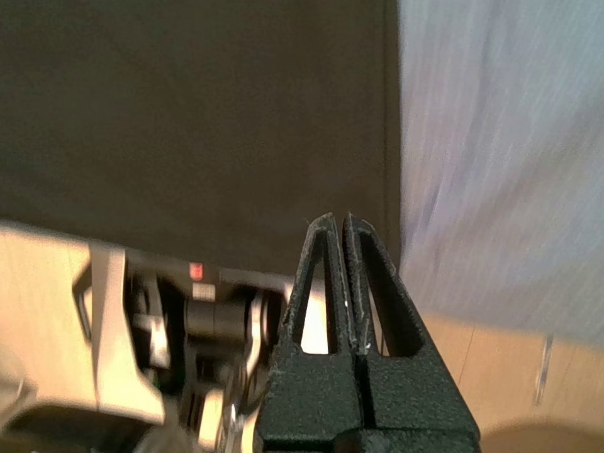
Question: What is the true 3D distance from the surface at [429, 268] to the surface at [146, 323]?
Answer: approx 663 mm

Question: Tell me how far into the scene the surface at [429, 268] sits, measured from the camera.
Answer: Close to 235 mm.

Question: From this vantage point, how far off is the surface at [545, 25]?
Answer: About 165 mm.

